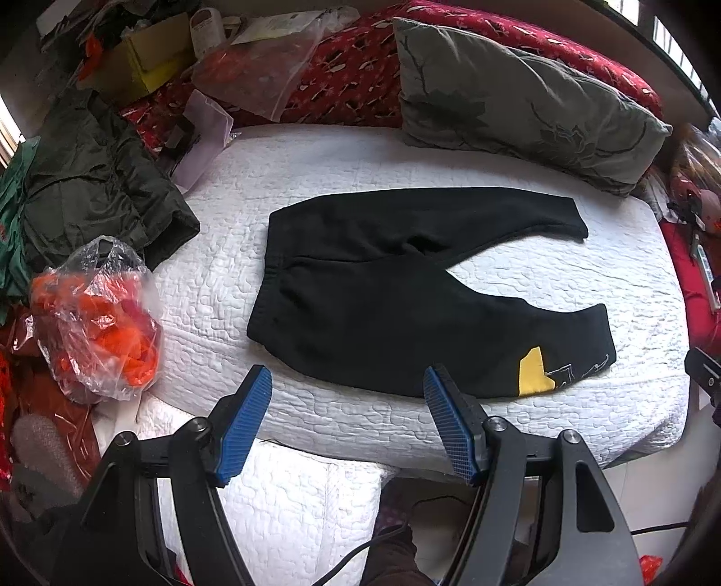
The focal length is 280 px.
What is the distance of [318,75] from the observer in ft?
1.229

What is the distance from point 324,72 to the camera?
1.218ft

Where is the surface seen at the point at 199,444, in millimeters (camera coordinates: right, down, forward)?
(-47, 44, 66)

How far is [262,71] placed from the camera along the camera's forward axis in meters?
0.354

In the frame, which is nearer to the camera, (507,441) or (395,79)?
(507,441)

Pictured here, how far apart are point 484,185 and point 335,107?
0.307 meters

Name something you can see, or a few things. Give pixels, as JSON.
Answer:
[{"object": "white quilted mattress", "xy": [315, 418]}, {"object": "dark green jacket", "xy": [99, 180]}, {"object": "pants", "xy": [396, 298]}]

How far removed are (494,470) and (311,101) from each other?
56.3 cm

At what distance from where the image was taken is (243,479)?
263 millimetres

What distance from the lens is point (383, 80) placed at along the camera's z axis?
37.9cm

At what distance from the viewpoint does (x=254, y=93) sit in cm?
38.2

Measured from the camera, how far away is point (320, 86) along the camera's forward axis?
1.297 ft

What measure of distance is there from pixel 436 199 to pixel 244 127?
1.292 ft

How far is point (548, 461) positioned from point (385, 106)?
0.546m

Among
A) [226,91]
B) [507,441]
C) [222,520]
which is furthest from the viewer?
[226,91]

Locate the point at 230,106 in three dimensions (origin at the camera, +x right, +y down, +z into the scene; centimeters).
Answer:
(-23.7, -37.1, 40.2)

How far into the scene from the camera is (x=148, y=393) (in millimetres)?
307

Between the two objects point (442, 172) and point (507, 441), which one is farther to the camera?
point (442, 172)
